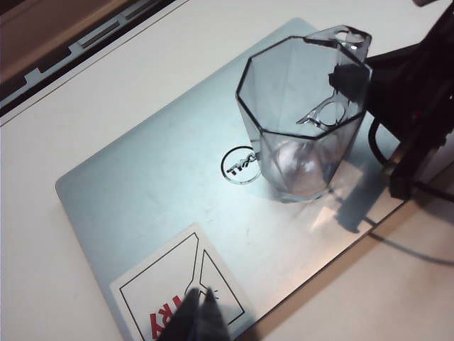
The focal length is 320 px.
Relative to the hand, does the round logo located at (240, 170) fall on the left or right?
For the round logo located at (240, 170), it's right.
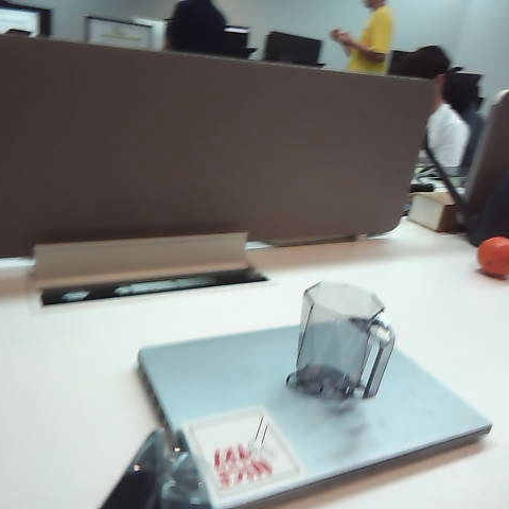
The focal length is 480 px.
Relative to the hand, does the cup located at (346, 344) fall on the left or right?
For the cup located at (346, 344), it's right.
